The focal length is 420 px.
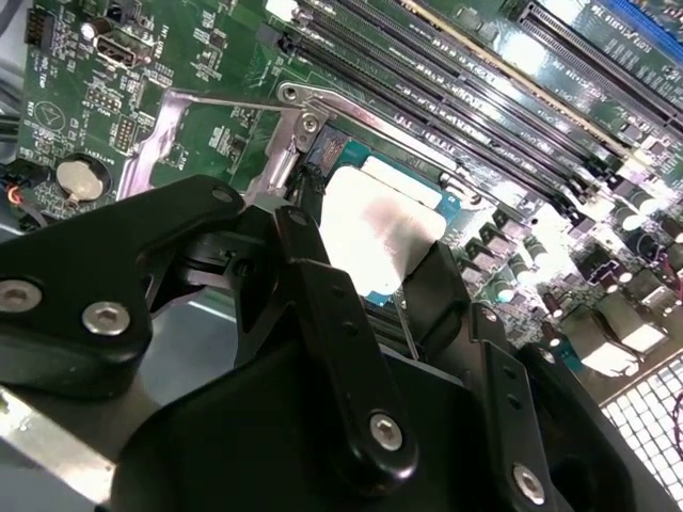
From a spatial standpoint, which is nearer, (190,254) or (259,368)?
(259,368)

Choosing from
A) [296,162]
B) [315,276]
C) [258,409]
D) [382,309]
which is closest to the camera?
[258,409]

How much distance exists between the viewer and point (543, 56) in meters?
0.158

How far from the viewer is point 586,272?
20.9 centimetres

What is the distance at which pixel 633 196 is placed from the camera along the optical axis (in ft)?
0.622

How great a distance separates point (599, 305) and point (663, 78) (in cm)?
11.5

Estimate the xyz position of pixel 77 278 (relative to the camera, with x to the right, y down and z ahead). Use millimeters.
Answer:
(-42, 4, 67)

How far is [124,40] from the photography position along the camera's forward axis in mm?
155

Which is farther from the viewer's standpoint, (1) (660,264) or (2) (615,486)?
(1) (660,264)

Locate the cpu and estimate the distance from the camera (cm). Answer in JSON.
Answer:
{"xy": [379, 228], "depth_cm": 15.0}

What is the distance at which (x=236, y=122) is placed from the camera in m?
0.177

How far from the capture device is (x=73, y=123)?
179mm

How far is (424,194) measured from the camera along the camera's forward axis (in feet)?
0.481

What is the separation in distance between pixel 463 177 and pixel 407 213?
5.5 cm

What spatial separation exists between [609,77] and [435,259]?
0.097 m

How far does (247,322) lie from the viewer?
0.356 feet

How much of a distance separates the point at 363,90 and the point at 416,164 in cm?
4.0

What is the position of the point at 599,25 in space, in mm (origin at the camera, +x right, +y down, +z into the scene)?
(95, -83, 153)
